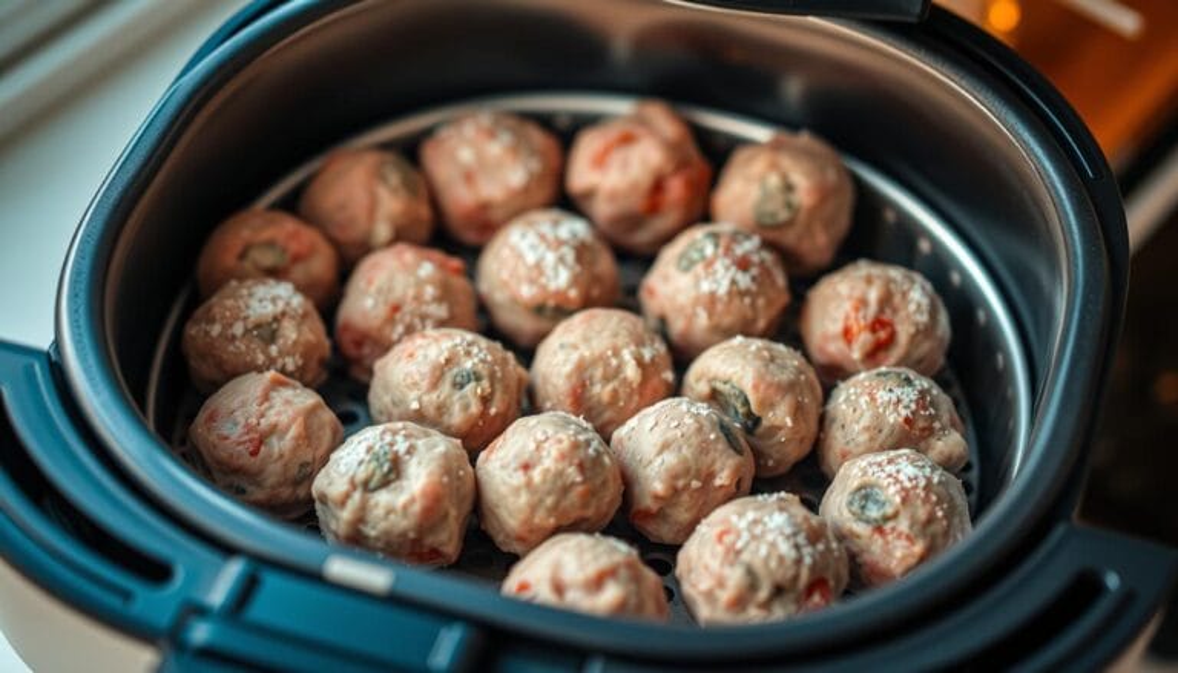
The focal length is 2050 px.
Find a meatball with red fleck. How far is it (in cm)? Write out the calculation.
Pixel: (761, 563)
Edge pixels: (675, 575), (844, 551)
Apparent size = √((844 − 675)² + (575 − 551)²) = 171 px
Real size ≈ 3.8 cm
Depth = focal length × real size / apparent size = 2050 × 3.8 / 171 = 45.6 cm
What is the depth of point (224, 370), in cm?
51.7
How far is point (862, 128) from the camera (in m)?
0.56
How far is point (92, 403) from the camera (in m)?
0.44
